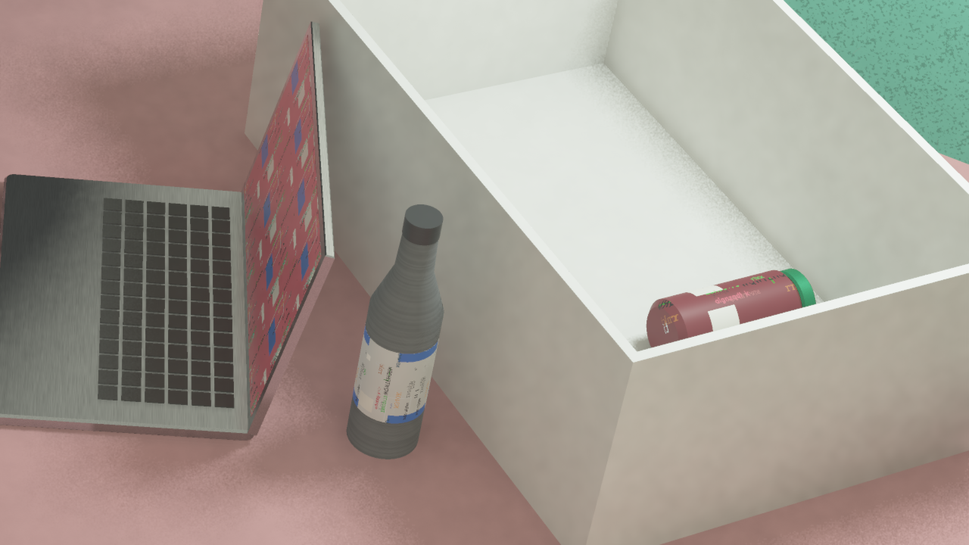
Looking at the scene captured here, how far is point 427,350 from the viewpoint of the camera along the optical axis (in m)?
2.35

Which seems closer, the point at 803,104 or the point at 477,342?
the point at 477,342

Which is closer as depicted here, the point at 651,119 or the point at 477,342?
the point at 477,342

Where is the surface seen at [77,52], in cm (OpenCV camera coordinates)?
(-38.3, -20.7, 277.7)

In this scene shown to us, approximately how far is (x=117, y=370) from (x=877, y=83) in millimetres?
1123

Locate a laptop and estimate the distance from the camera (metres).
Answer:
(167,286), 2.517 metres

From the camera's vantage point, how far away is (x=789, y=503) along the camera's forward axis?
2447mm

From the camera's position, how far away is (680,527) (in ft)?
7.83

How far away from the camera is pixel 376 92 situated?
2.48 m

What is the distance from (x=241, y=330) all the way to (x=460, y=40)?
43.4 centimetres

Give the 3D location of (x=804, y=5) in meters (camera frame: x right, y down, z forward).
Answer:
(0.348, -0.290, 3.210)

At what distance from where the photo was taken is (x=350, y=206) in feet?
8.42

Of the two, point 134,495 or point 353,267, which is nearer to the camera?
point 134,495

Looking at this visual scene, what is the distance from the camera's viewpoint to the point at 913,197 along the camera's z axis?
251.9 cm

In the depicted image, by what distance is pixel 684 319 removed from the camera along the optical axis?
2.52 meters

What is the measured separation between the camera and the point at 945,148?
3236mm

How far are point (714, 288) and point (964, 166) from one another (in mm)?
429

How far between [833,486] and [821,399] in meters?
0.12
